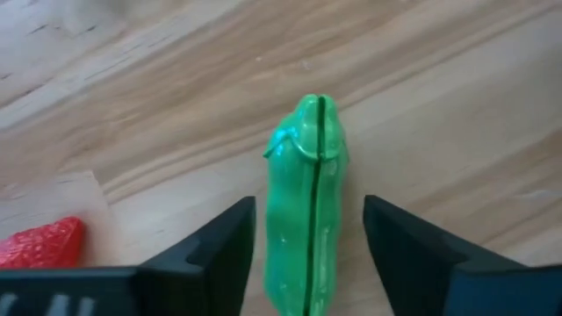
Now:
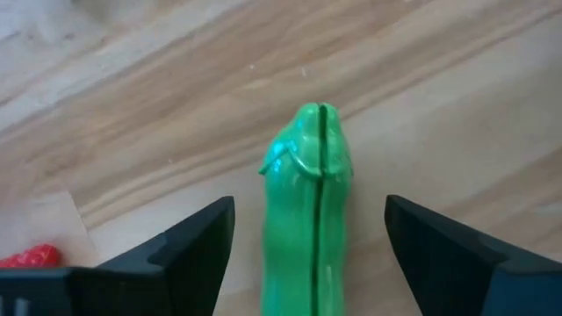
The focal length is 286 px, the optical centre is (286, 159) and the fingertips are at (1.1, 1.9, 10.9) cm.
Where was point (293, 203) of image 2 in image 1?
[293, 183]
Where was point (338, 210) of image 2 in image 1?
[332, 191]
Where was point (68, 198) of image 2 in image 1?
[92, 177]
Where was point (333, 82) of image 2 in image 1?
[333, 74]
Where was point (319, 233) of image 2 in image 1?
[315, 211]
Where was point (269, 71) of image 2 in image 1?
[274, 63]
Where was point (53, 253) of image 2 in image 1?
[79, 224]
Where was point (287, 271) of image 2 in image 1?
[287, 244]
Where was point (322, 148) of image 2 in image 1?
[320, 135]
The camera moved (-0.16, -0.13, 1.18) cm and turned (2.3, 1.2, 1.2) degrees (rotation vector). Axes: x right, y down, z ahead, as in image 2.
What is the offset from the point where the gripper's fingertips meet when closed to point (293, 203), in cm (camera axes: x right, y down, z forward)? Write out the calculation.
Match in image 1: (293, 183)
Lens distortion: small
With the camera's turn undone = (293, 183) rotated by (-2.3, -1.2, -1.2) degrees = (288, 195)
Shift in y = 195 - 203 = -8 px, too small to triangulate
Depth ≈ 9.3 cm
Right of the camera = (x - centre x) · depth / focal length = (293 - 286) · 9.3 / 286 = 0.2 cm
Down from the camera = (y - centre y) · depth / focal length = (203 - 159) · 9.3 / 286 = 1.4 cm
Offset = (right, down, depth) - fingertips = (0.2, 1.4, 9.3) - (1.1, 1.9, 10.9) = (-0.9, -0.5, -1.6) cm
Would the fingertips close on that exact spot? yes
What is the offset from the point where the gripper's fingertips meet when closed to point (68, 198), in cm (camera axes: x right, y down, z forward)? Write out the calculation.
Match in image 1: (92, 177)
Lens distortion: small
With the camera's turn undone = (92, 177) rotated by (-2.3, -1.2, -1.2) degrees = (83, 193)
Shift in x = 83 - 68 = 15 px
Pixels from centre = 83 - 286 = -203 px
Depth = (focal length · move right - pixels from centre · move ahead) / shift = (286 · (-0.16) - (-203) · 1.18) / 15 = (-45.76 - (-239.54)) / 15 = 193.78 / 15 = 12.9 cm
Right of the camera ≈ -10.0 cm
Down from the camera ≈ 1.8 cm
Offset = (right, down, depth) - fingertips = (-10.0, 1.8, 12.9) - (1.1, 1.9, 10.9) = (-11.1, -0.1, 2.0) cm
Would the fingertips close on that exact spot? no
